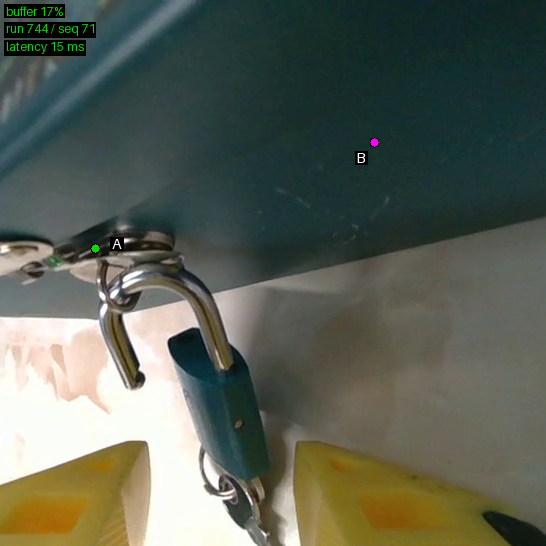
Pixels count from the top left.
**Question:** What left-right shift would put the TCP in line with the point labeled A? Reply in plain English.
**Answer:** To line the gripper up with the point labeled A, it needs to move 1.9 cm left.

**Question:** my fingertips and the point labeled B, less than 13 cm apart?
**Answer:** yes

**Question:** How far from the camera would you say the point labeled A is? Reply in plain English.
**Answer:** From the viewpoint of this photo, the point labeled A is 7.0 cm away.

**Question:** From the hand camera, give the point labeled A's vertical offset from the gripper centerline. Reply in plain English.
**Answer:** In the tool frame, the up-or-down offset from the tool line to the point labeled A is 4.7 cm up.

